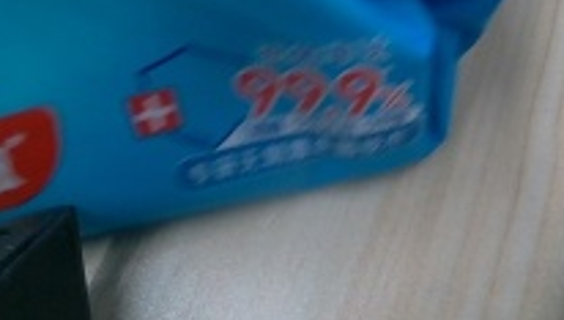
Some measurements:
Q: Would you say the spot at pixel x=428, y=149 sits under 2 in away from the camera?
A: No.
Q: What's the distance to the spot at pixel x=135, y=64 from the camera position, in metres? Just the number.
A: 0.086
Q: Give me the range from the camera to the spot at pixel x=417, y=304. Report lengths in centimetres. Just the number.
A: 10.0
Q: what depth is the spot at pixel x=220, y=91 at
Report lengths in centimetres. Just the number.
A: 9.1
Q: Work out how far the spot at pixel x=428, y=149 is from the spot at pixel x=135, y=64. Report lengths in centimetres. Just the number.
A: 5.4
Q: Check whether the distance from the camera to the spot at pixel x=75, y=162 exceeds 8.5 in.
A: No.
